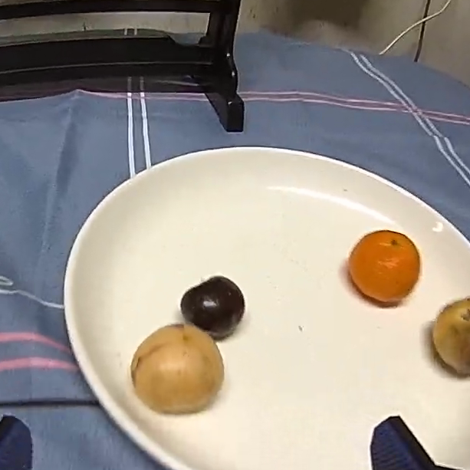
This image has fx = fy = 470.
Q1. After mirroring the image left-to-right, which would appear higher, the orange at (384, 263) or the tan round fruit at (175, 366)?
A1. the orange

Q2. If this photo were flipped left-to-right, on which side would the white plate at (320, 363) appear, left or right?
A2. left

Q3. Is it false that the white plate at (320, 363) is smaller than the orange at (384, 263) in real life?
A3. yes

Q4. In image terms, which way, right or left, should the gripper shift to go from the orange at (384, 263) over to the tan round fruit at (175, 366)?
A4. left

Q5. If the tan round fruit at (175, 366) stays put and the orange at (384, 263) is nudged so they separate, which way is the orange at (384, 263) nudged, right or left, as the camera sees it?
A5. right

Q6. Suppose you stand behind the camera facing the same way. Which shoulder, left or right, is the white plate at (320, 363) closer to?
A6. right

